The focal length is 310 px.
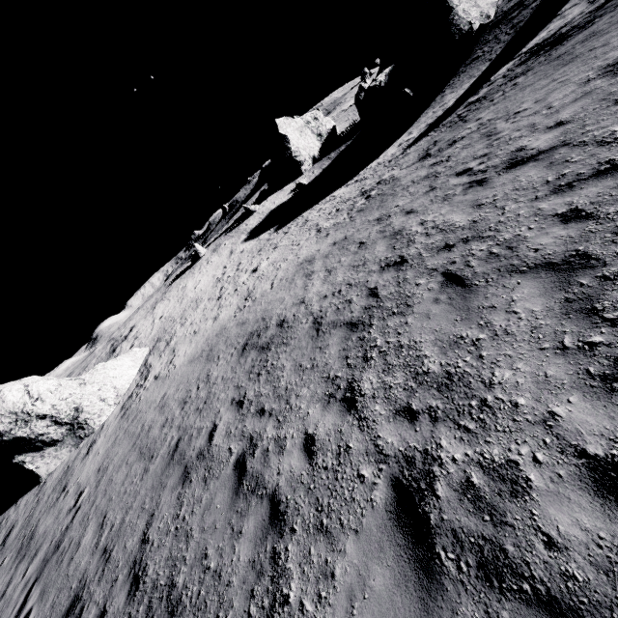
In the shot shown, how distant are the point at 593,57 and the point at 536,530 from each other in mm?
12434

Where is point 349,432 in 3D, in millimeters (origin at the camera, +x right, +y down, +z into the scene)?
(667, 2050, 5145)

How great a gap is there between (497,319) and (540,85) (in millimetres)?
10781

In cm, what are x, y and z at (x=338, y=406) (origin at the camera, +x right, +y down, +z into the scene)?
(55, 182, 580)

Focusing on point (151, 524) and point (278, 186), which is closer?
point (151, 524)

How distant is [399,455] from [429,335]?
7.01 feet

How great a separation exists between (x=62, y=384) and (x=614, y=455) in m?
21.5

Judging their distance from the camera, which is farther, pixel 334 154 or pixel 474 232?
pixel 334 154

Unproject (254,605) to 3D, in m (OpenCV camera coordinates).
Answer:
(-0.74, 4.03, 4.20)

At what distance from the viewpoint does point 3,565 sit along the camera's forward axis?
1216cm

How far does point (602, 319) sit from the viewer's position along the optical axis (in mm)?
3553

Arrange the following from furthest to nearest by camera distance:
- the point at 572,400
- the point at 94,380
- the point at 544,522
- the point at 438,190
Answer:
the point at 94,380 > the point at 438,190 > the point at 572,400 > the point at 544,522

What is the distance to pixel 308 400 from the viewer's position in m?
6.61

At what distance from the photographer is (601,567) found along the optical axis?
234cm

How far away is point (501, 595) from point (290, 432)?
417cm

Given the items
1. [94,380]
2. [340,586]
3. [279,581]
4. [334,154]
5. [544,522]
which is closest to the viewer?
[544,522]

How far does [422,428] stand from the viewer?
424 centimetres

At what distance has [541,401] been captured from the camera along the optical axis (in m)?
3.42

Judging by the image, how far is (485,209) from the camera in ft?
23.0

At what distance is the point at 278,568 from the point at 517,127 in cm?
1205

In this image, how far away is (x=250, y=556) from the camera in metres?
4.81

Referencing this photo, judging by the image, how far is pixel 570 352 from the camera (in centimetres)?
355

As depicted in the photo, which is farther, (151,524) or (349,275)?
(349,275)
